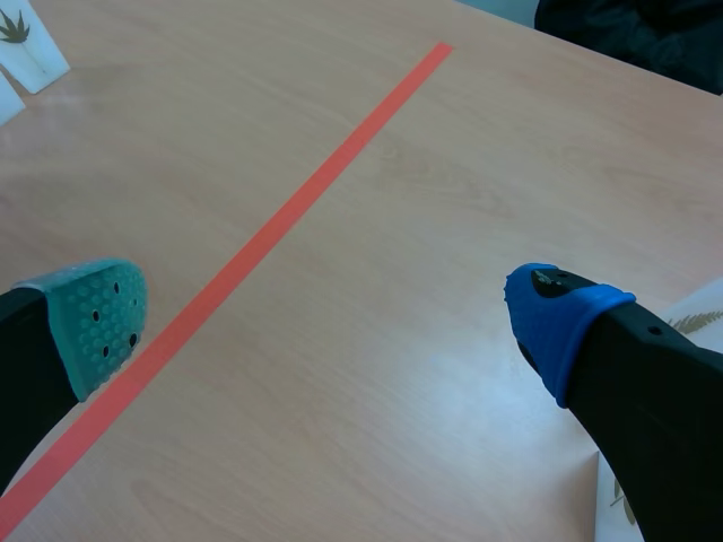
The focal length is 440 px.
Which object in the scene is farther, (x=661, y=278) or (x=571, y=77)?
(x=571, y=77)

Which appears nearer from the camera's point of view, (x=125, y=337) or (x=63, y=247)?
(x=125, y=337)

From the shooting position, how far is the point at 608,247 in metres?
0.381

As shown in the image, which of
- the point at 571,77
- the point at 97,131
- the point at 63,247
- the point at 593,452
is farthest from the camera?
the point at 571,77

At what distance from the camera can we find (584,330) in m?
0.086

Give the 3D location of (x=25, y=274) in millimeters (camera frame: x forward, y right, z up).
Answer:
(337, -265, -5)

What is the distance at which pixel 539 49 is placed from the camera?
522mm

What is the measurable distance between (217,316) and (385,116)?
258mm

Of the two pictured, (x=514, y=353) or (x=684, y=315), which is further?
(x=514, y=353)

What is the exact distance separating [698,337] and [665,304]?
12.9 centimetres

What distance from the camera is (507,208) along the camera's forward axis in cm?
39.7

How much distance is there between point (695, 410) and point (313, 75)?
0.482 meters

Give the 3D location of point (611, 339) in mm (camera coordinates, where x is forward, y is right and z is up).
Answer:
(80, 44, -13)

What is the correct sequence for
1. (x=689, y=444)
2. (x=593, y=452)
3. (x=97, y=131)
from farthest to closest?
(x=97, y=131) → (x=593, y=452) → (x=689, y=444)

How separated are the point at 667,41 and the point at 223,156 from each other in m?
0.668

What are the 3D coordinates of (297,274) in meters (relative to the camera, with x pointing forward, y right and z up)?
(0.350, -0.056, -0.005)

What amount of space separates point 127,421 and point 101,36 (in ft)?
1.429

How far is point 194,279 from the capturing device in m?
0.343

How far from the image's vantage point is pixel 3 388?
7.4 cm

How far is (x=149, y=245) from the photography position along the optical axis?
356 millimetres

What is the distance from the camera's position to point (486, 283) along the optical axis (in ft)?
1.169

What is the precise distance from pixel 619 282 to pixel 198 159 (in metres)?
0.384

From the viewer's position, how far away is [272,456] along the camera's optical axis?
28.3cm
